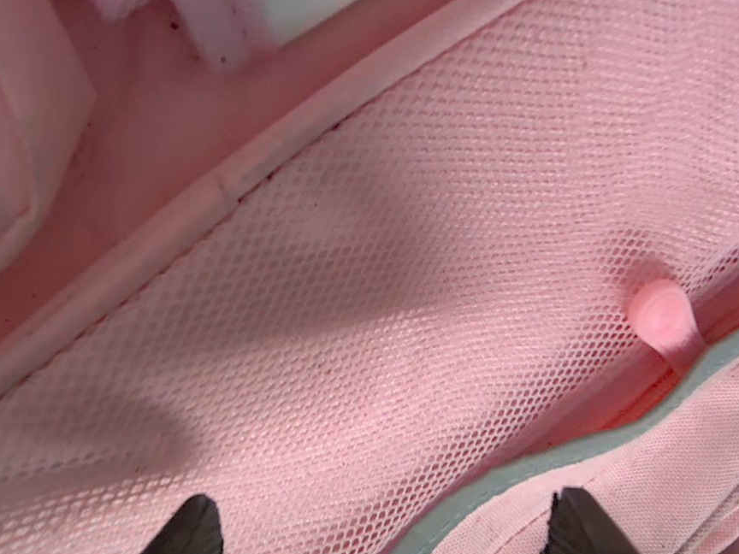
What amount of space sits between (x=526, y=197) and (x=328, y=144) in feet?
0.133

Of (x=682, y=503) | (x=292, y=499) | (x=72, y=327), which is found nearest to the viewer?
(x=72, y=327)

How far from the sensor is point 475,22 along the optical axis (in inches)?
3.50

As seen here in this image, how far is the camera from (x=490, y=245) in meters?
0.110

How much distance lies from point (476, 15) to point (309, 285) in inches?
1.99

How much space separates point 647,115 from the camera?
0.108 metres

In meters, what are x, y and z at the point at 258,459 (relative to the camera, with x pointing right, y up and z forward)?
(-0.020, -0.030, 0.109)

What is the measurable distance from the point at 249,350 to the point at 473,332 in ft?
0.146

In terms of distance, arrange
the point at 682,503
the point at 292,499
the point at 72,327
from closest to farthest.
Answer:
1. the point at 72,327
2. the point at 292,499
3. the point at 682,503

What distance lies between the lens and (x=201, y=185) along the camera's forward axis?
0.291ft

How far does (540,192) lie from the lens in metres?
0.108

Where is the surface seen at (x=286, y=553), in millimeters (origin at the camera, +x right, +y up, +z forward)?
(-16, -51, 123)

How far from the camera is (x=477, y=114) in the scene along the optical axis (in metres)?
0.097

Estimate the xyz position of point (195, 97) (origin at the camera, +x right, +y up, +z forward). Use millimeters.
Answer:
(-28, 27, 91)

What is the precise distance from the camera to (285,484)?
115 mm

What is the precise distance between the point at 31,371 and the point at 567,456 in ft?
0.361

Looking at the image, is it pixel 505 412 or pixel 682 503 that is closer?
pixel 505 412

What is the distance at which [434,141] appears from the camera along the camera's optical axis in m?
0.097

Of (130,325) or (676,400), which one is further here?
(676,400)

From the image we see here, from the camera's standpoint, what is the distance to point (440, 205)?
0.337 ft

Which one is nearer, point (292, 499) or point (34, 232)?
point (34, 232)

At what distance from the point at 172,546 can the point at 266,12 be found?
0.073m

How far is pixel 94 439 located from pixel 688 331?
122 millimetres
